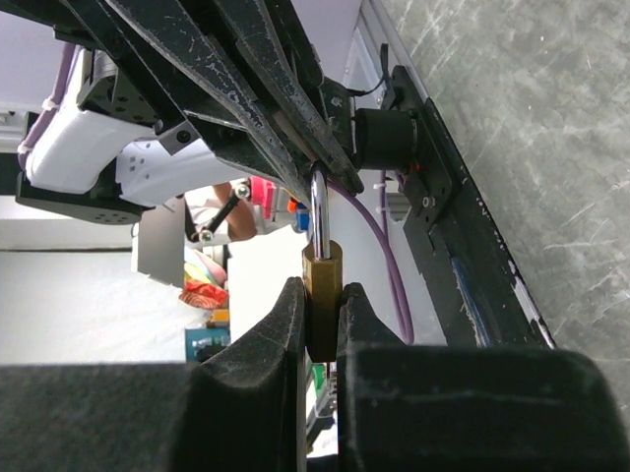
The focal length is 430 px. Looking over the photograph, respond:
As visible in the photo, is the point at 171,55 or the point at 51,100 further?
the point at 51,100

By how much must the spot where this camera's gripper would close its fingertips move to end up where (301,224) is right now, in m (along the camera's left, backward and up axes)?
(0.036, -0.874, 0.045)

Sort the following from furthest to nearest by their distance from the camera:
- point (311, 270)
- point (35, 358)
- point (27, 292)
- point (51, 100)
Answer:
point (27, 292) > point (35, 358) > point (51, 100) > point (311, 270)

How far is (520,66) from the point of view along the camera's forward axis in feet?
0.963

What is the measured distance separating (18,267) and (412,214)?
3.617 m

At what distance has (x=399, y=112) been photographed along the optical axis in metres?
0.429

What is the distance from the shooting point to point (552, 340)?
0.266 meters

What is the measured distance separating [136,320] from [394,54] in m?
3.016

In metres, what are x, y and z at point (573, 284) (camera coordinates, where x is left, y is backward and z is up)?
(-0.158, -0.248, -0.030)

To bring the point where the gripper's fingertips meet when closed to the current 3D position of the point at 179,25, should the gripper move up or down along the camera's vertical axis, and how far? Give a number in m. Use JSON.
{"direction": "up", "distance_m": 0.083}

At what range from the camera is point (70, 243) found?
340.9 centimetres

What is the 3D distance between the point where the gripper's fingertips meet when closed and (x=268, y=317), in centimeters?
4.9

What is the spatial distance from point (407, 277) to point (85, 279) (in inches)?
130.18

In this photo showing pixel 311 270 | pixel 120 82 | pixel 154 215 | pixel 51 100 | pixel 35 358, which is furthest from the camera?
pixel 35 358

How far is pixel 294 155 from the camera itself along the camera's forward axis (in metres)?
0.132

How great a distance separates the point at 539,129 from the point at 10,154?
86.1 centimetres

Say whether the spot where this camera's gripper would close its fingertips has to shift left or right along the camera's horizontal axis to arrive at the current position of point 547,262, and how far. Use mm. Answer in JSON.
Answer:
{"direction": "right", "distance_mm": 147}

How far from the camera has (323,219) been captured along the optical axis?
12.7 centimetres

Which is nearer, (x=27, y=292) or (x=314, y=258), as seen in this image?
(x=314, y=258)

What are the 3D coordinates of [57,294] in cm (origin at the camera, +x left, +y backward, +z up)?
(181.8, -317.0, -41.5)

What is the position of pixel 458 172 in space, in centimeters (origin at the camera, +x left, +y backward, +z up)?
(-12.9, -37.3, 5.7)

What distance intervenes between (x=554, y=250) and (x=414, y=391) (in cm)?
27.5

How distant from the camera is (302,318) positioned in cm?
10.6

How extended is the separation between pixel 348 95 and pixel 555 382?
406 mm

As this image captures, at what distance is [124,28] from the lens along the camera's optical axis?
0.154 metres

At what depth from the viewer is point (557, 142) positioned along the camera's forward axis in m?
0.259

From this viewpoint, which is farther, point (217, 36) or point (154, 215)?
point (154, 215)
